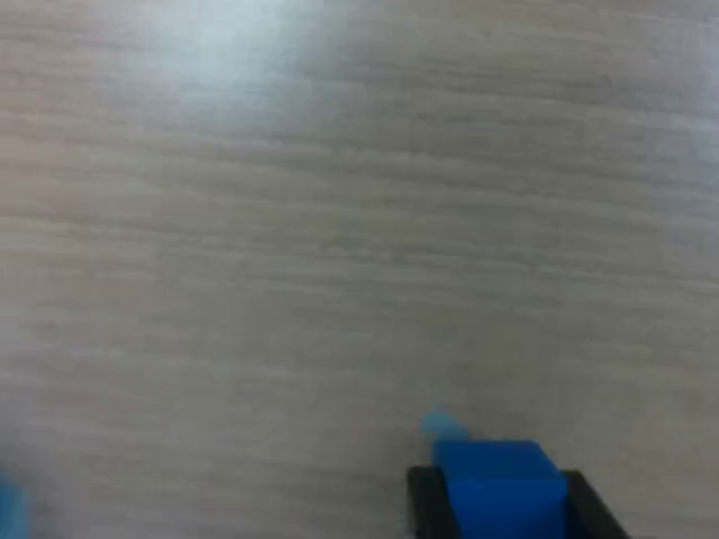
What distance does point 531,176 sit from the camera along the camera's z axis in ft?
0.58

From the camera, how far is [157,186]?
178 millimetres

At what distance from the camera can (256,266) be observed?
0.592 ft

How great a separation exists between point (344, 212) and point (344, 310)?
1.02 inches

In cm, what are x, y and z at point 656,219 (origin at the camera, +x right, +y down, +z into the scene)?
(7.6, -1.3, 17.6)

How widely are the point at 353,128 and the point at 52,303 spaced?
0.301ft

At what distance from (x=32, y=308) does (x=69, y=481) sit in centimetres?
4.8

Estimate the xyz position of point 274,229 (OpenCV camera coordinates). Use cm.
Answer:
(-2.2, -1.1, 17.9)

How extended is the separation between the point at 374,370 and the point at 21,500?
0.10 m

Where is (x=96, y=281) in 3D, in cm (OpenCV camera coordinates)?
(-6.9, 0.3, 18.2)

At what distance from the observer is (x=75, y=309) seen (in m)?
0.18

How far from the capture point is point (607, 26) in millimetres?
171

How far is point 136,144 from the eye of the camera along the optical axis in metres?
0.18

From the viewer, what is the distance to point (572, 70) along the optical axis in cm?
17.2

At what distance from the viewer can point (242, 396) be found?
7.28 inches

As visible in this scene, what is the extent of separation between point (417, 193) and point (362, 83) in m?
0.03

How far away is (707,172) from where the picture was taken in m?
0.17

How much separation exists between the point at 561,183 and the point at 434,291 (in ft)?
0.14
